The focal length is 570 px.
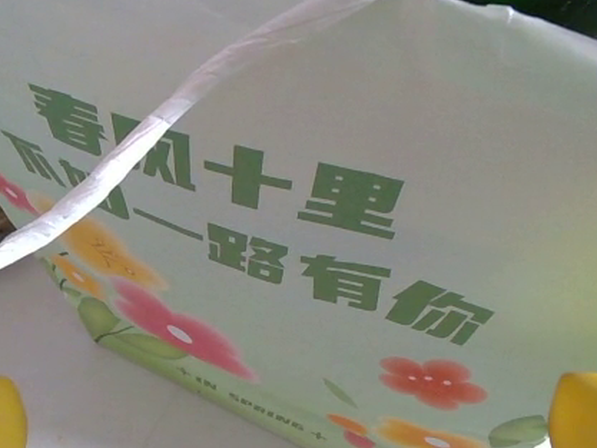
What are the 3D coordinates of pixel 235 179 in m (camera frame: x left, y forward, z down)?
(0.013, 0.112, -0.009)

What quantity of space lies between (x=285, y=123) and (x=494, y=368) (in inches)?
3.05

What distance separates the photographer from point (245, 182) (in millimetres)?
112

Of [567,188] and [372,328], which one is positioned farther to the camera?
[372,328]

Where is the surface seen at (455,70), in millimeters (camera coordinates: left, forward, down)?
(-21, 74, -20)

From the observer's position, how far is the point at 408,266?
0.112 meters

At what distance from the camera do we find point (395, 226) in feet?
0.341

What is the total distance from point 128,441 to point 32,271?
0.128 meters

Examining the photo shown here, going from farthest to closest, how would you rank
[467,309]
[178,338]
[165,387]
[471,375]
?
[165,387]
[178,338]
[471,375]
[467,309]

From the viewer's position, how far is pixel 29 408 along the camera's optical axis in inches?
11.74

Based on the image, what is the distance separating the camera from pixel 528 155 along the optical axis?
0.263 feet

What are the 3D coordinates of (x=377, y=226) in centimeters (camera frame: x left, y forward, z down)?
(-1.5, 10.6, 0.0)

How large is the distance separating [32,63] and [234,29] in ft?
0.185

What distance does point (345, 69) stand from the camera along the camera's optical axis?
81mm

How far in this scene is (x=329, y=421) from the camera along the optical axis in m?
0.225

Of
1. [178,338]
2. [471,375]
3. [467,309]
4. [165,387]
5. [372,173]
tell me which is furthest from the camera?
[165,387]

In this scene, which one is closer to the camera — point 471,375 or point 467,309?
point 467,309

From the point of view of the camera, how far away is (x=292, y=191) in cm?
10.8

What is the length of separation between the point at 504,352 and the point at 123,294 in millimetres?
138

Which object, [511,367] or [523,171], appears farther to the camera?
[511,367]

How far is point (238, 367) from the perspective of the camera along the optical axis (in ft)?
0.714

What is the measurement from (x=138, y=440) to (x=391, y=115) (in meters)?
0.262

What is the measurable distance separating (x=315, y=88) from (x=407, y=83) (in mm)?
14
